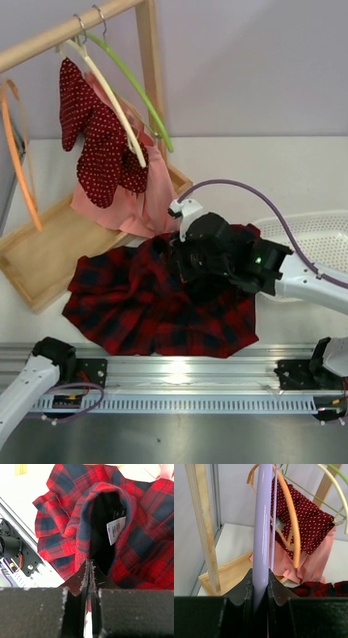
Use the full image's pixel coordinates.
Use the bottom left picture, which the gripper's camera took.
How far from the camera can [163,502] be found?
24.9 cm

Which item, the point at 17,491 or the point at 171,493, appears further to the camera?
the point at 17,491

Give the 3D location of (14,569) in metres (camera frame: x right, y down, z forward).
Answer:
(-0.220, 0.057, 0.438)

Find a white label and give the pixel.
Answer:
[115,529]

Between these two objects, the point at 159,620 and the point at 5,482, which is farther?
the point at 5,482

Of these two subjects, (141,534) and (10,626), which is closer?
(10,626)

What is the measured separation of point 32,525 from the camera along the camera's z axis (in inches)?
17.40

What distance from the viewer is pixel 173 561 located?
232 mm

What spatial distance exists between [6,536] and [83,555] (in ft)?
1.063

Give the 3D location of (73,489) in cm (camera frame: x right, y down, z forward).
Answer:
(-3.3, -14.5, 34.4)

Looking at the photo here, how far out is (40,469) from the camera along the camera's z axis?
0.439m

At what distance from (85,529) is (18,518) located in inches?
14.80

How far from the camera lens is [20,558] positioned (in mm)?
426

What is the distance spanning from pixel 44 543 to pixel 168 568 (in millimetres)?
278

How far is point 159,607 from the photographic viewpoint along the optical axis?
37mm

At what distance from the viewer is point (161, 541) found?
0.266m

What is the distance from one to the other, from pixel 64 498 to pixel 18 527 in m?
0.197

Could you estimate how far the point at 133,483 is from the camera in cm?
30.5
